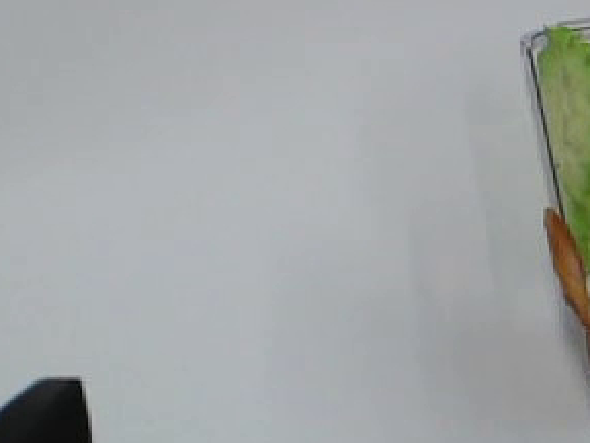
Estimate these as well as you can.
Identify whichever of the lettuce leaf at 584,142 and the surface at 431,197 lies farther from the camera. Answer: It would be the surface at 431,197.
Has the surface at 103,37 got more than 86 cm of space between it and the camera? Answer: No.
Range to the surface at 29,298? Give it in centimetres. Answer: It's roughly 49.1 cm from the lens.
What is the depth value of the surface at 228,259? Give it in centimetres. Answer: Roughly 48.7 cm from the viewpoint.
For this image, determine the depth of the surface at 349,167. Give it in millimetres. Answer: Estimated at 508 mm.
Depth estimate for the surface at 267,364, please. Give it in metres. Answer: Estimated at 0.453 m.
